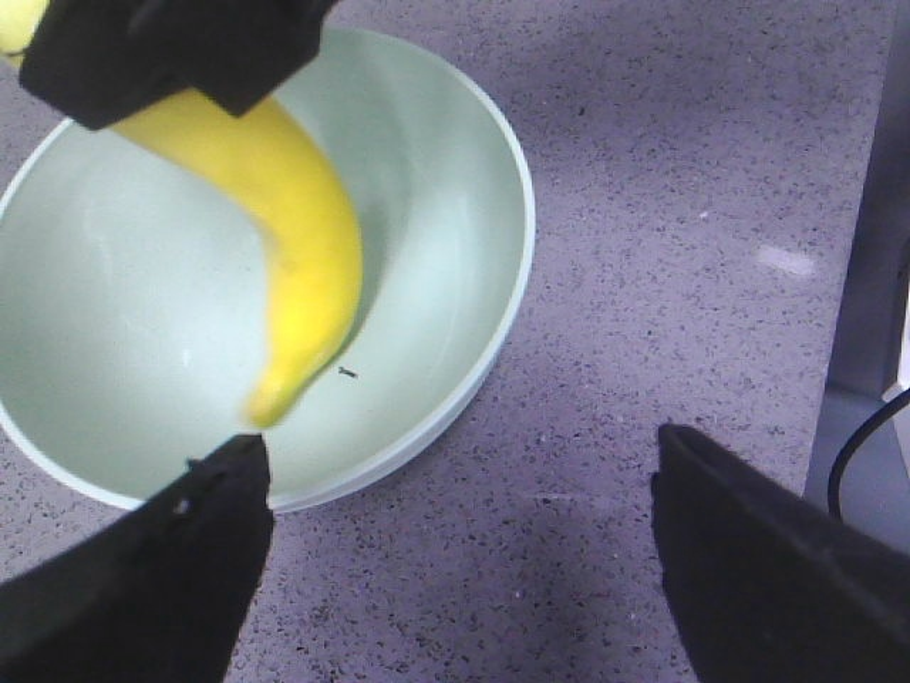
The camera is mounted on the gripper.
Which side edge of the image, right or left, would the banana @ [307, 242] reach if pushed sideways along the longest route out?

Right

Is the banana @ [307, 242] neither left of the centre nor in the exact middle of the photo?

No

